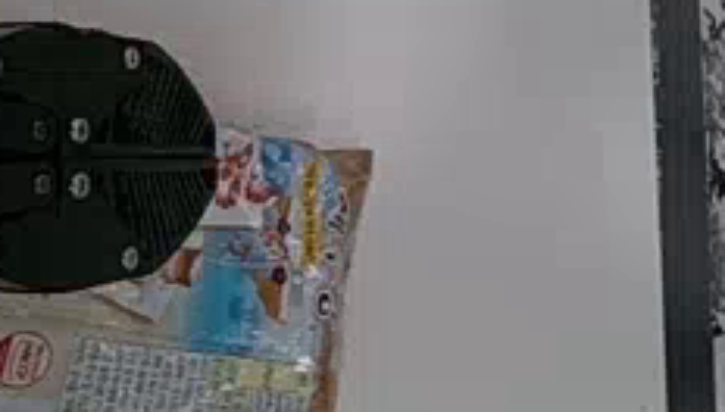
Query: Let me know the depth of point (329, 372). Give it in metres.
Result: Around 0.277m.
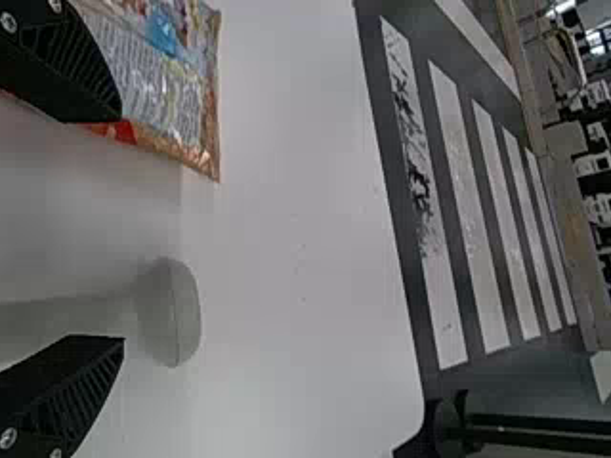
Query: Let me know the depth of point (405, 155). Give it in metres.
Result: Around 2.594m.
